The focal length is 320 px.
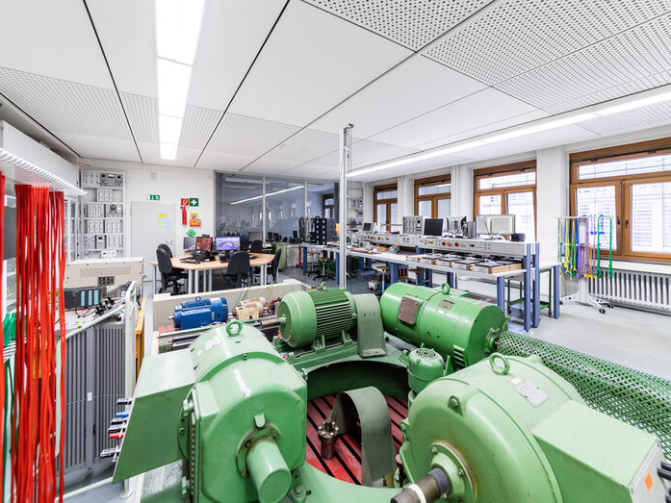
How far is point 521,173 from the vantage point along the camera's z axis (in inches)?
234

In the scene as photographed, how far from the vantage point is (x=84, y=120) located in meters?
3.84

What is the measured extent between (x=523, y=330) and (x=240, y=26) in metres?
4.08

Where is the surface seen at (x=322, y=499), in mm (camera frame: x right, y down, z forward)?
(-41, 807, 1033)

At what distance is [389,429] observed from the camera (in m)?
1.63

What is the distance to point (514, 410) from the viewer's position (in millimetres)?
764

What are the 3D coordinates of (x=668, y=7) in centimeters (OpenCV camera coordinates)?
(189, -138, 171)

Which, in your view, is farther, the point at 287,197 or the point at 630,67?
the point at 287,197

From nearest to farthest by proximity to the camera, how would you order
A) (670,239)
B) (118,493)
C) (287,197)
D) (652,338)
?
(118,493)
(652,338)
(670,239)
(287,197)

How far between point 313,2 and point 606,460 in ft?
7.50

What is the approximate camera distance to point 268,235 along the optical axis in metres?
8.65

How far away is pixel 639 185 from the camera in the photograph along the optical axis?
447 centimetres

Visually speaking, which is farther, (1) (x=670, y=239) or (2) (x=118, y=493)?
(1) (x=670, y=239)

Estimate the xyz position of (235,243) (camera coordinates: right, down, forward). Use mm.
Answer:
(-1880, -145, 6103)

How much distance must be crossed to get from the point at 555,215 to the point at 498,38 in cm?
417

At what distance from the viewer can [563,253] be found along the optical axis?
5.13m

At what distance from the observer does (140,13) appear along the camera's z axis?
191cm

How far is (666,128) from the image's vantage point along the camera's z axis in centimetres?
407

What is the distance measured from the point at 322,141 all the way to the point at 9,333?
4.17m

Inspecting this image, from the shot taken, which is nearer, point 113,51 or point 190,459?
point 190,459

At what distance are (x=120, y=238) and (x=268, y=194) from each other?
341cm

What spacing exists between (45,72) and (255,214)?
5.80m

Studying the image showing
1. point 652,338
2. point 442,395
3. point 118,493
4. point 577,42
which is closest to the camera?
point 442,395
